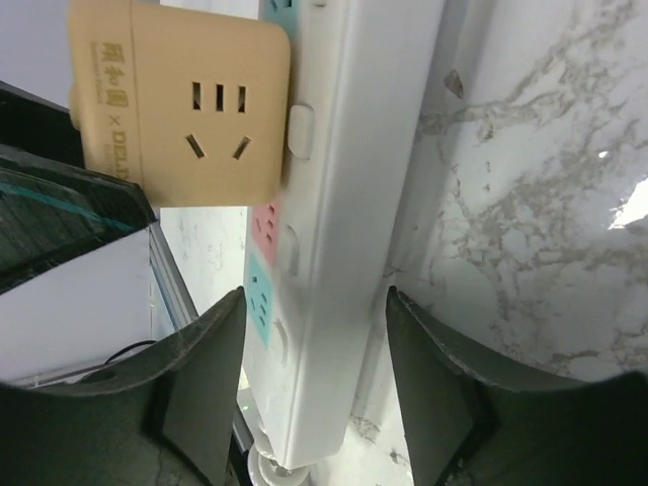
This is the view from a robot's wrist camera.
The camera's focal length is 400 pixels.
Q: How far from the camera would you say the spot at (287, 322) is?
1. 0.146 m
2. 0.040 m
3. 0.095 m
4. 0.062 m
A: 1. 0.146 m
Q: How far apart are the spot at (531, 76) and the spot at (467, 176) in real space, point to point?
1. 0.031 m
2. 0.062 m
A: 1. 0.031 m
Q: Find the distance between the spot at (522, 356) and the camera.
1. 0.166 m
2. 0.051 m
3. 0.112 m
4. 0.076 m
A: 3. 0.112 m
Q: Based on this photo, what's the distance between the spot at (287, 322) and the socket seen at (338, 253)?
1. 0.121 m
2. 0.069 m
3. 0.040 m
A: 3. 0.040 m
